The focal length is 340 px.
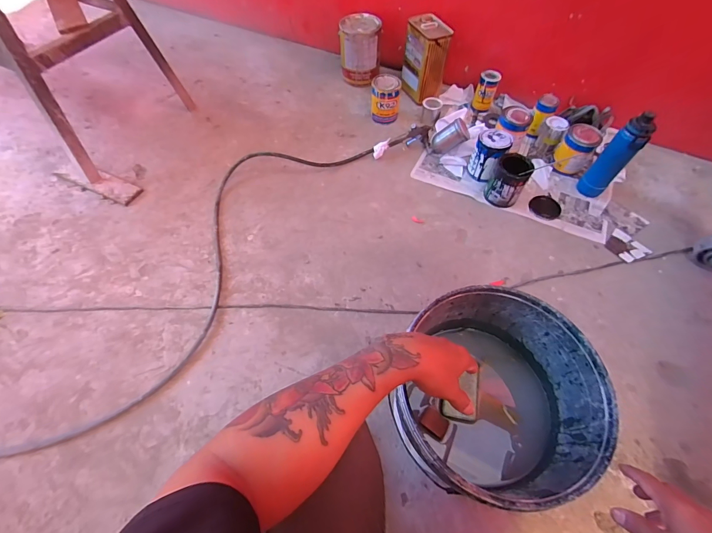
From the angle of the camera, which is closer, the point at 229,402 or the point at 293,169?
the point at 229,402

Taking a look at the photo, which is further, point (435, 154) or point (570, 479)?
point (435, 154)

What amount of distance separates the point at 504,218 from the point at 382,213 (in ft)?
1.265

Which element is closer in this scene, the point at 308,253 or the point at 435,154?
the point at 308,253

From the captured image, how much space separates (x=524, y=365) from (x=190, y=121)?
1408 millimetres

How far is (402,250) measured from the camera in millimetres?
990

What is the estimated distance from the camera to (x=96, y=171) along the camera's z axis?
109.7 centimetres

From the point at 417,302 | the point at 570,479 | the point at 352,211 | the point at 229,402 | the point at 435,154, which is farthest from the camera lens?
the point at 435,154

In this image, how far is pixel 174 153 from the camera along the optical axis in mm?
1222

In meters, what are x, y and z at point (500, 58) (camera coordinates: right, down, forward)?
(0.554, -0.801, 1.298)

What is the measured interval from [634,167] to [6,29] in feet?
6.015

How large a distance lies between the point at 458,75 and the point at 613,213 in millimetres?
786

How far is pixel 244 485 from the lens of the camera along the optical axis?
268mm

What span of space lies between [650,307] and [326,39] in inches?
63.20

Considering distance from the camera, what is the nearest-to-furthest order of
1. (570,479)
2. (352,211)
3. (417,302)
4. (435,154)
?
(570,479) → (417,302) → (352,211) → (435,154)

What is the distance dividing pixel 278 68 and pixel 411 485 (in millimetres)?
1597

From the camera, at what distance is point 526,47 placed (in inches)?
48.26

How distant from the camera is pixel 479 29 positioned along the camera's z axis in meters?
1.277

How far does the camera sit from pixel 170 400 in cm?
77.5

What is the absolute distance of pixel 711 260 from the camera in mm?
934

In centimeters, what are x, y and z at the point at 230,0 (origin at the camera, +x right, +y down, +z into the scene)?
(-58.9, -124.8, 158.5)

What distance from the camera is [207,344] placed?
83.9 centimetres

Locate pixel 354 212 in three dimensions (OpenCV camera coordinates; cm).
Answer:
(-0.5, -17.3, 107.7)
